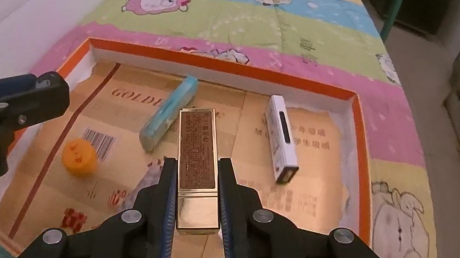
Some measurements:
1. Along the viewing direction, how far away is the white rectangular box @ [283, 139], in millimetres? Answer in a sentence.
The white rectangular box @ [283, 139] has a depth from the camera of 195 millimetres.
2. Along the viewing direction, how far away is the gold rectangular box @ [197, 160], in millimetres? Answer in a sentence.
The gold rectangular box @ [197, 160] has a depth from the camera of 115 millimetres.
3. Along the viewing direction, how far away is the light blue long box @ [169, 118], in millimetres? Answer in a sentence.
The light blue long box @ [169, 118] has a depth from the camera of 214 millimetres.
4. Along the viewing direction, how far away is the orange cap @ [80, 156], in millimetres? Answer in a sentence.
The orange cap @ [80, 156] has a depth from the camera of 191 millimetres.
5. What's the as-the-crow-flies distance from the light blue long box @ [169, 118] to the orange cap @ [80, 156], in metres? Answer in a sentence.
The distance separating the light blue long box @ [169, 118] and the orange cap @ [80, 156] is roughly 0.081 metres.
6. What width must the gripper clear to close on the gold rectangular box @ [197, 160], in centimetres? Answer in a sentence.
The real-world width of the gold rectangular box @ [197, 160] is close to 1.8 centimetres.
